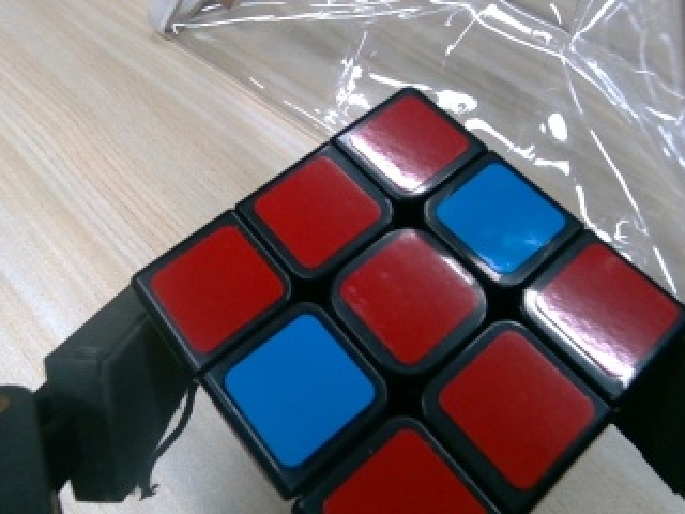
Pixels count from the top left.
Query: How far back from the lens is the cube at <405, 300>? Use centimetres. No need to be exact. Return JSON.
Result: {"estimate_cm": 6}
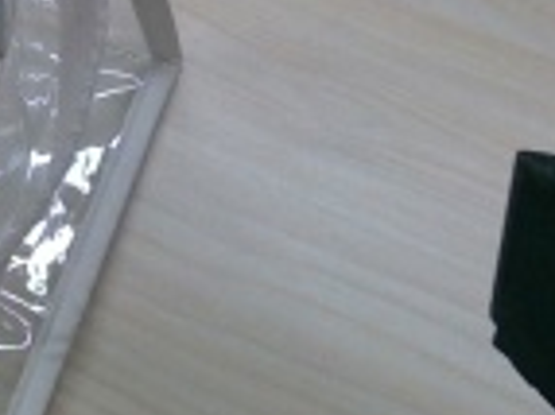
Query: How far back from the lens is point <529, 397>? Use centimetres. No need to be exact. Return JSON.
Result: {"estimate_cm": 28}
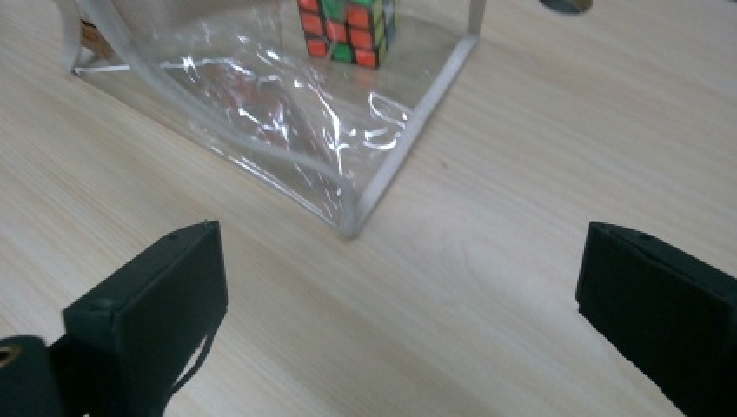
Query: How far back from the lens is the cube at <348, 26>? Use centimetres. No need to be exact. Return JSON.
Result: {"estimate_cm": 26}
